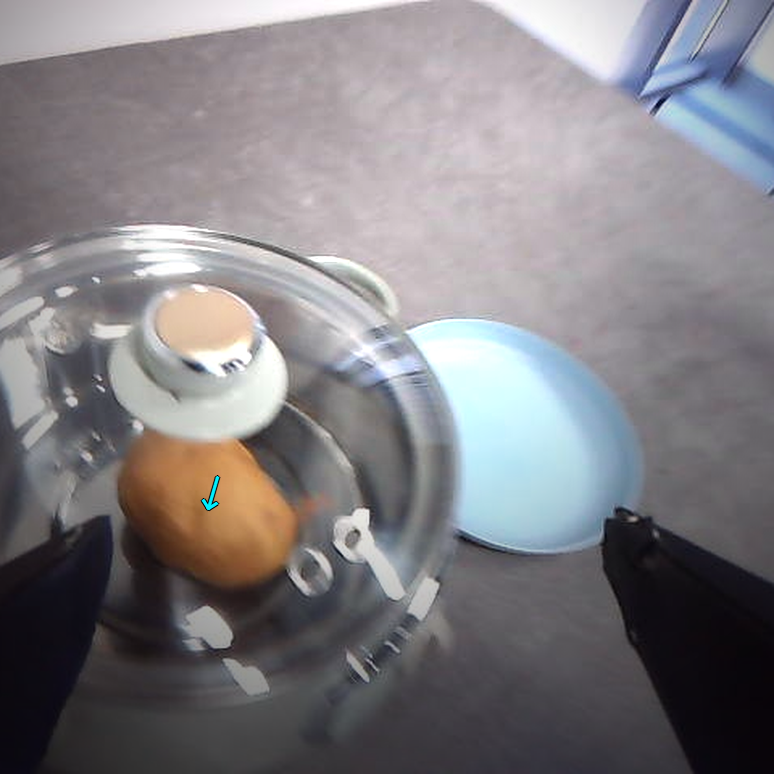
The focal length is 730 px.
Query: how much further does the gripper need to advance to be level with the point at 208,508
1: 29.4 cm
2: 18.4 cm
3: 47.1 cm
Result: 2
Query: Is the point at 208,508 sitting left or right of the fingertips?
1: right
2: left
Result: 2
